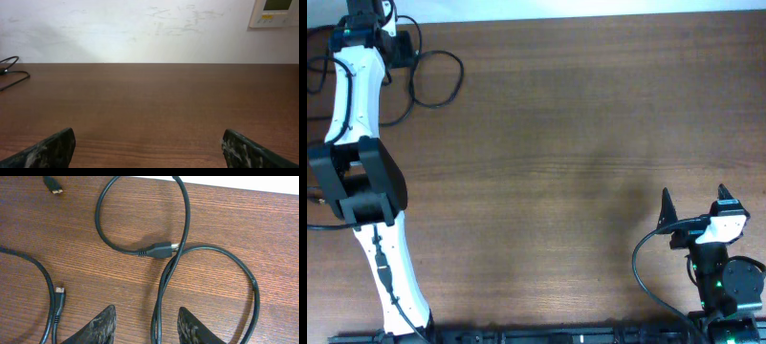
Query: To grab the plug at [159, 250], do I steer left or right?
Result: right
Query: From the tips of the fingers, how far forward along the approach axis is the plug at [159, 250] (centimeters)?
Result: 10.4
